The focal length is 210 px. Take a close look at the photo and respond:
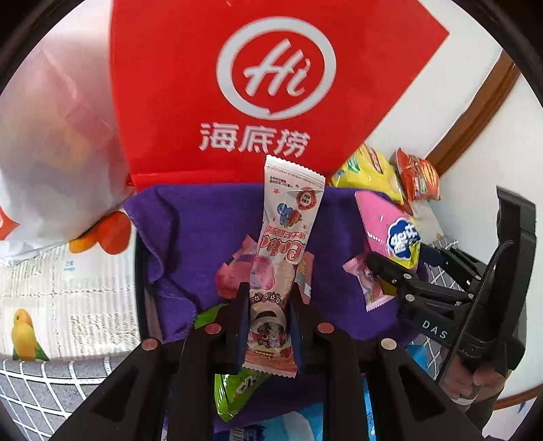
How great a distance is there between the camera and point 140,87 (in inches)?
3.52

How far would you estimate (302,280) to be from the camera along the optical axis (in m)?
0.154

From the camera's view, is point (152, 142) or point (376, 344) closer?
point (376, 344)

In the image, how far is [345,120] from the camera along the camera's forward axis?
0.513 feet

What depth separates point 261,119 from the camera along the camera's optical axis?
0.477 feet

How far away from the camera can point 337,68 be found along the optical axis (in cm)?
10.8

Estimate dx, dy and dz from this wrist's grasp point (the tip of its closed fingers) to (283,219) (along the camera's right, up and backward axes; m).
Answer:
(0.008, 0.042, 0.031)

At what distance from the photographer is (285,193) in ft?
0.320

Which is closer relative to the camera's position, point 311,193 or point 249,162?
point 311,193

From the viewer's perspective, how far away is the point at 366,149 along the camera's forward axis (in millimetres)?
305

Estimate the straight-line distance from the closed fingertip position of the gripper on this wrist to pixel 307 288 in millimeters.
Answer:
39

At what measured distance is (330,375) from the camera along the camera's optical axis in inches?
1.99

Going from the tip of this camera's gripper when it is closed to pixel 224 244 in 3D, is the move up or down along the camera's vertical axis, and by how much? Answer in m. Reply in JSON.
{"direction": "up", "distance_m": 0.026}

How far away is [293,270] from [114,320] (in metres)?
0.164

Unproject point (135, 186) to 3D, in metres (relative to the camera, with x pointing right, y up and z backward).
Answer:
(-0.127, 0.047, -0.167)

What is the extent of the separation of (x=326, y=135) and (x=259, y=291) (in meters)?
0.150

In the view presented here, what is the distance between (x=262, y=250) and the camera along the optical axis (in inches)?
4.04

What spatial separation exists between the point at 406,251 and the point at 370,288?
74 millimetres

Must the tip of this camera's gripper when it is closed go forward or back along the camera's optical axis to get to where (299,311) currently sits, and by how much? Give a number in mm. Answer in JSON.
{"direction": "back", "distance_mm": 43}

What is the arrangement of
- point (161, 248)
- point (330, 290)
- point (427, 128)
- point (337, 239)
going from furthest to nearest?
point (427, 128)
point (337, 239)
point (330, 290)
point (161, 248)

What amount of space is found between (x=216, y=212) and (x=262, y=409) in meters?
0.185

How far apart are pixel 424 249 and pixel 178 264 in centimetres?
24.6

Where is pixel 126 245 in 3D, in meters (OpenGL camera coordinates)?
(-0.141, -0.010, -0.174)

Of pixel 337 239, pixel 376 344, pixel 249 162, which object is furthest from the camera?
pixel 337 239

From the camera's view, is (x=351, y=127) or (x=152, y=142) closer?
(x=152, y=142)

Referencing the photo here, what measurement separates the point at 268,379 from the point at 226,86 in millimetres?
227

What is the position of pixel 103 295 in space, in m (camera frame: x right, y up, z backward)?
(-0.152, -0.055, -0.143)
